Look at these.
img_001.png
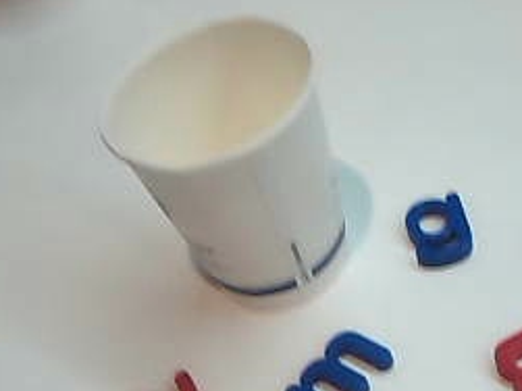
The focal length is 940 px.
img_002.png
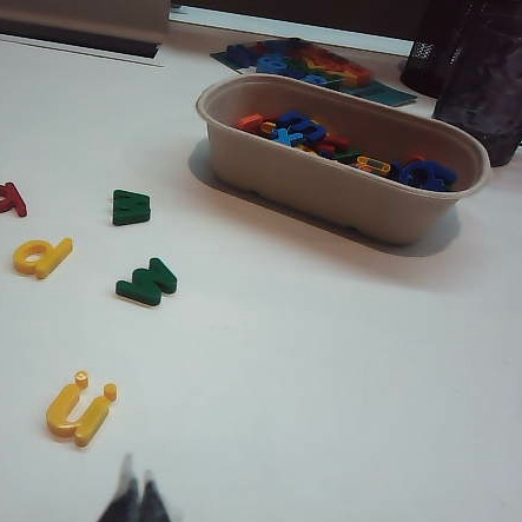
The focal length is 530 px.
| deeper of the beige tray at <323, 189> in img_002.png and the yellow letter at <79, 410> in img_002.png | The beige tray |
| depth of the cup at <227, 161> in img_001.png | 0.28 metres |
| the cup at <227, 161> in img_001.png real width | 0.06 metres |
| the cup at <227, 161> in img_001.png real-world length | 0.09 metres |
